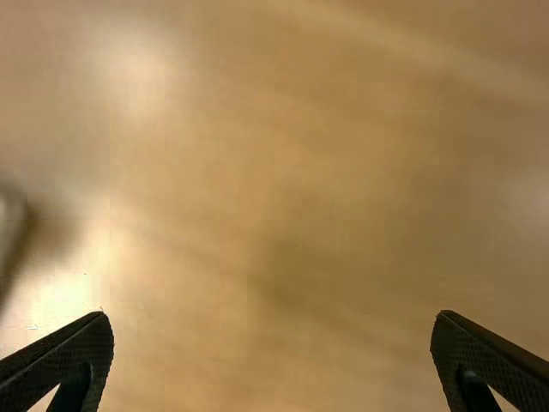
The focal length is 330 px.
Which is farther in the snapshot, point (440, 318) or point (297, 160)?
point (297, 160)

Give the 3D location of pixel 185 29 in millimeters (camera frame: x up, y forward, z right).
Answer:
(103, 191, -48)

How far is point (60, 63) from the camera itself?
0.185 meters

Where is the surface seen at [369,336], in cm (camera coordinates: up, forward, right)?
(-7.5, 19.4, 5.9)

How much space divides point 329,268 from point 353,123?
87 millimetres

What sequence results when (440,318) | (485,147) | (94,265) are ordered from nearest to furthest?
(440,318) < (94,265) < (485,147)

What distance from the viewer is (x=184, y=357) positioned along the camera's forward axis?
185mm

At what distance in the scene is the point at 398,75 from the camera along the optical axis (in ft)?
0.657

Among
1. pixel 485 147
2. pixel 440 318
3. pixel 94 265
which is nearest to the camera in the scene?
pixel 440 318

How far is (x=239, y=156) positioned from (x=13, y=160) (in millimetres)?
124

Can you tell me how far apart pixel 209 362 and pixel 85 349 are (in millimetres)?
116

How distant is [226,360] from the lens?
7.34 inches

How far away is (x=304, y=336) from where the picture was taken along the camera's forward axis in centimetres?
19.0

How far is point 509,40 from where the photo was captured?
20.7 centimetres

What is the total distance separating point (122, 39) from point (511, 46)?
0.237m

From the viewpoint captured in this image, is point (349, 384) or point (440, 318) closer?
point (440, 318)

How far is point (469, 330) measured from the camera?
0.251ft

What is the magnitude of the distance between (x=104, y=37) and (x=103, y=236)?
0.370 ft

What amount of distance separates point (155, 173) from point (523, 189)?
0.731ft

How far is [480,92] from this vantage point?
0.204 m

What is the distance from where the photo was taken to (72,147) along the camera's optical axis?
0.184 m

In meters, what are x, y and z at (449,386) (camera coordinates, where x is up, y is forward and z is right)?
(-0.046, 0.084, 0.046)
